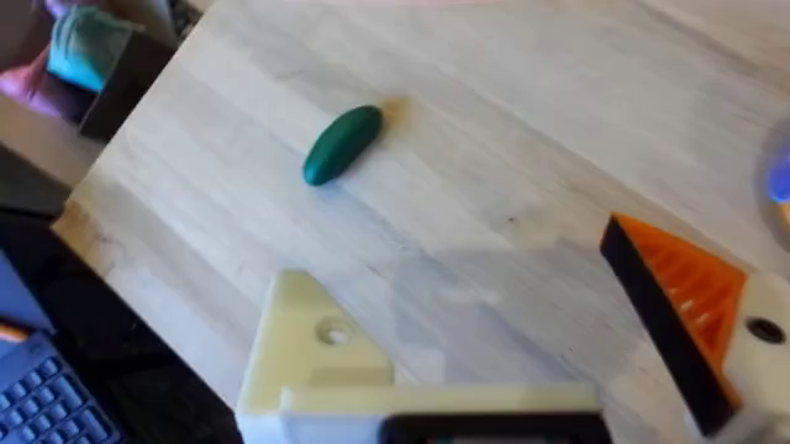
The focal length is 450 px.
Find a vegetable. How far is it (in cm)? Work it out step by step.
Location: (342, 143)
Edges: (305, 181), (376, 107)
Size in pixels = sqrt((376 - 305)^2 + (181 - 107)^2) = 103 px
Actual size: about 9.3 cm
Depth = focal length * actual size / size in pixels = 450 * 9.3 / 103 = 40.6 cm
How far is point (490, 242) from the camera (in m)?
0.380
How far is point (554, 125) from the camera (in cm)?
39.0
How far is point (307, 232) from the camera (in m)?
0.418
